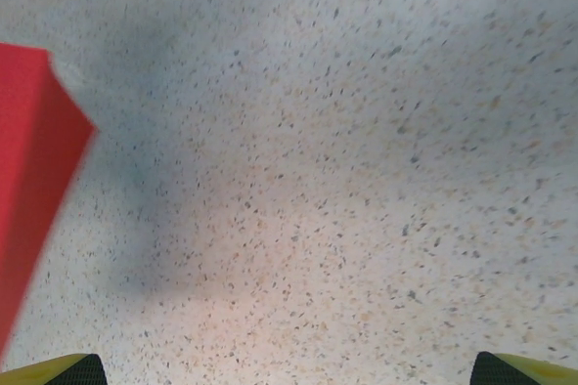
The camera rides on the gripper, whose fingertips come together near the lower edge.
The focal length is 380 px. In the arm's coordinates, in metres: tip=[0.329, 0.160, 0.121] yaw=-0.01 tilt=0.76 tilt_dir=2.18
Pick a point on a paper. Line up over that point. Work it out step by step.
Paper: pixel (8, 189)
Where the gripper would land: (397, 327)
Error right in the image ≈ -0.118 m
Error up in the image ≈ 0.060 m
Image right, in the arm's axes = (cos(yaw), sin(yaw)) = (cos(-0.01), sin(-0.01)) = (1.000, -0.010)
Image up, in the arm's axes = (-sin(yaw), cos(yaw)) = (0.010, 1.000)
Move = error right × image right + error up × image up = -0.118 × (1.000, -0.010) + 0.060 × (0.010, 1.000) = (-0.117, 0.061) m
Target = tip + move = (0.329, 0.160) + (-0.117, 0.061) = (0.212, 0.221) m
Length of the move = √((-0.117)² + 0.061²) = 0.132 m
Lined up to begin with (within 0.02 m)? 0.132 ≥ 0.02, so no
